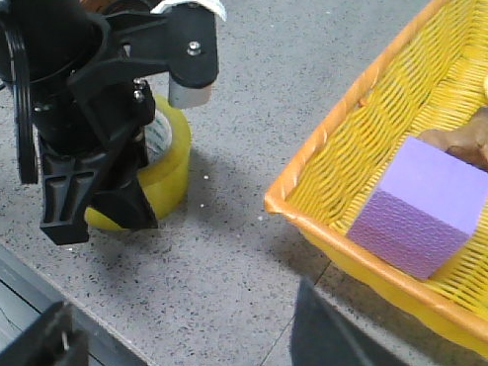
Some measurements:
Approach-axis distance from fingertips to the yellow tape roll located at <163, 179>, please. Answer in centimeters. No need to be exact.
Answer:
24
If I want the fingers aimed exactly at the yellow basket located at <422, 85>, how do I shift them without going forward (centimeters)? No need to be exact.
Answer:
22 right, then 1 up
Is the yellow tape roll located at <163, 179> leftward or rightward of the gripper?
Answer:
left
Along the approach direction, how far must the gripper still advance to reach the purple sponge block (centimeters)? No need to be exact.
Answer:
18
